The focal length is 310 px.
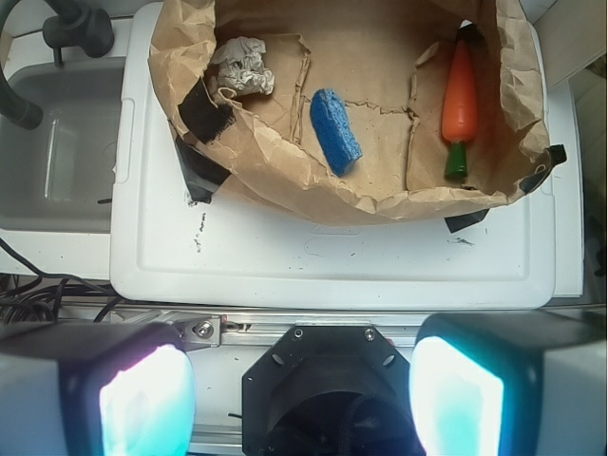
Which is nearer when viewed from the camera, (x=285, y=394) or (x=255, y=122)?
(x=255, y=122)

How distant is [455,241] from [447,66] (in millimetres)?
161

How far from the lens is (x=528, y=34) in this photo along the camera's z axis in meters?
0.18

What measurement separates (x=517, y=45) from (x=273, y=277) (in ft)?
0.80

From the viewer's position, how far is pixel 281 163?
163mm

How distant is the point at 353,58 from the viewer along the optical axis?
28.9 cm

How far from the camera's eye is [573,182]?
282 millimetres

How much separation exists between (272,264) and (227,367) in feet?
0.35

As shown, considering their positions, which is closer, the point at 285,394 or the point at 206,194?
the point at 285,394

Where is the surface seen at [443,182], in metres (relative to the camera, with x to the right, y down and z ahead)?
(0.138, -0.045, 0.276)

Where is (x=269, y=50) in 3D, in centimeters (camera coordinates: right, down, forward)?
(-1.8, -16.9, 28.5)

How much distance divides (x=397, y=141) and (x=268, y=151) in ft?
0.56

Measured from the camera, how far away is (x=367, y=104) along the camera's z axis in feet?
0.95

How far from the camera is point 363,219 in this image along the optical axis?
0.17m

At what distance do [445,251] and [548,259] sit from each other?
10.2 centimetres

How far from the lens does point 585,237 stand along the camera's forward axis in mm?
278

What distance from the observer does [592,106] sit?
11.04 inches

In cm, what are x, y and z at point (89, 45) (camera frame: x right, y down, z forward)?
(-20.3, -19.1, 29.7)

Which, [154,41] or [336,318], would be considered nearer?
[154,41]

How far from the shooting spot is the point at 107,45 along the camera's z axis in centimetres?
30.8

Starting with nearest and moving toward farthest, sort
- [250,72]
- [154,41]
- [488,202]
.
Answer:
[488,202], [154,41], [250,72]

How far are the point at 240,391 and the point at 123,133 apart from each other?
0.883 feet

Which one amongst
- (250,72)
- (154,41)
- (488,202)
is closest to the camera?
(488,202)
